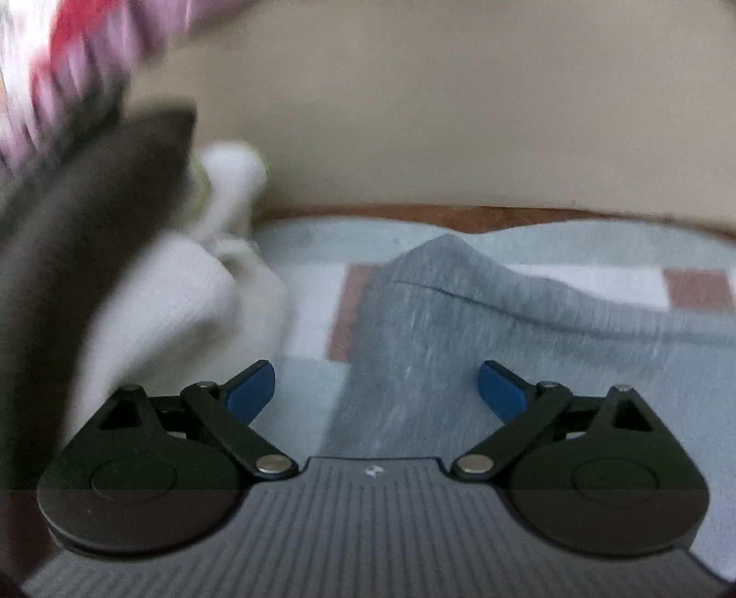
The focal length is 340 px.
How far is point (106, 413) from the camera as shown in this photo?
70mm

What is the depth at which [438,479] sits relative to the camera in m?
0.06

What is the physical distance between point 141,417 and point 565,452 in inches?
4.13

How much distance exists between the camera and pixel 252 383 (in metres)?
0.12

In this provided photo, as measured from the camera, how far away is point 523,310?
0.550 feet

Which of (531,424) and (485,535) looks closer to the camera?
(485,535)

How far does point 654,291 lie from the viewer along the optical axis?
157 mm

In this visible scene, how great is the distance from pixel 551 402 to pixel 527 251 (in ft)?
0.43

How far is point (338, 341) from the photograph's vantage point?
0.615ft

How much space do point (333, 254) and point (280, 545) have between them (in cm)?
19.4

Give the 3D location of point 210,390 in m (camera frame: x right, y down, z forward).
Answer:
(-0.050, 0.032, 0.094)

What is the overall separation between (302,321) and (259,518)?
15.7cm

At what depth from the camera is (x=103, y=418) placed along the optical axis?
67 millimetres

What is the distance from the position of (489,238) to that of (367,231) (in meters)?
0.08

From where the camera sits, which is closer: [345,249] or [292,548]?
[292,548]

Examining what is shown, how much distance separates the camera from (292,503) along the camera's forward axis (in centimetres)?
4.9

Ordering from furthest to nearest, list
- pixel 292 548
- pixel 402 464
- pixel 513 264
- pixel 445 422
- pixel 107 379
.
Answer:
1. pixel 513 264
2. pixel 445 422
3. pixel 107 379
4. pixel 402 464
5. pixel 292 548

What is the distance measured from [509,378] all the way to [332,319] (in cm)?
11.1

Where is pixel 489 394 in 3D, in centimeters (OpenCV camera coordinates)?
(4.7, 4.3, 12.7)

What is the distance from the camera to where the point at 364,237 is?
226 millimetres

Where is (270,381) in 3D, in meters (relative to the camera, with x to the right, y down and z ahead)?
(-0.042, 0.038, 0.131)

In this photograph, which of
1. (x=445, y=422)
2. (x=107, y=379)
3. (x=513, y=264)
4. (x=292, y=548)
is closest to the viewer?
(x=292, y=548)
